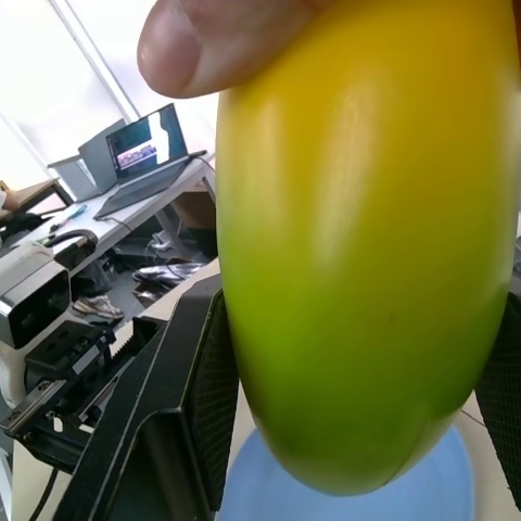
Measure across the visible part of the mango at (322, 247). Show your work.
True size ≈ 4.5 cm
Edges: (219, 247), (513, 247)
Size in the image = 513 − 219 = 294 px
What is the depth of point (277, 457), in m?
0.078
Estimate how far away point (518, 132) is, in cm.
6.1
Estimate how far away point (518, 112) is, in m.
0.061
